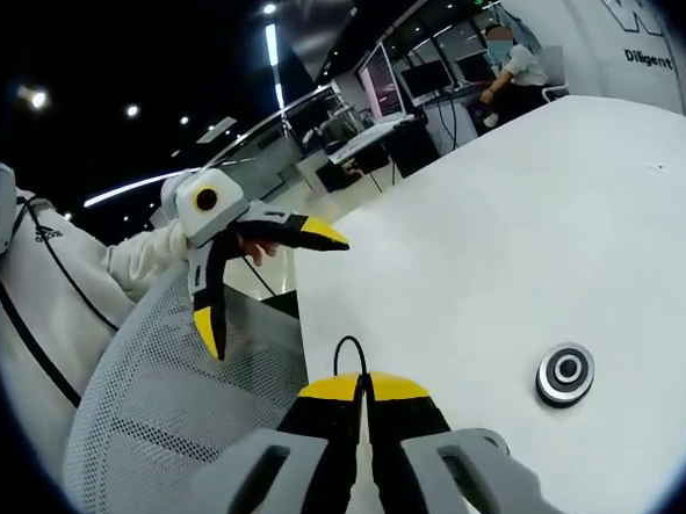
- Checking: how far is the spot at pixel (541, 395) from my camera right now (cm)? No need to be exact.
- 10 cm
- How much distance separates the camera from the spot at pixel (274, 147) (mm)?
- 4559 mm
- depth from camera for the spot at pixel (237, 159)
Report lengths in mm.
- 4651 mm
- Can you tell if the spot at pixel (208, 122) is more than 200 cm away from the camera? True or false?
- true
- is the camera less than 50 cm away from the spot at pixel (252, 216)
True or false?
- true
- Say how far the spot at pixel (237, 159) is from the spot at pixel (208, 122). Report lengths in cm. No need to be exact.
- 114 cm
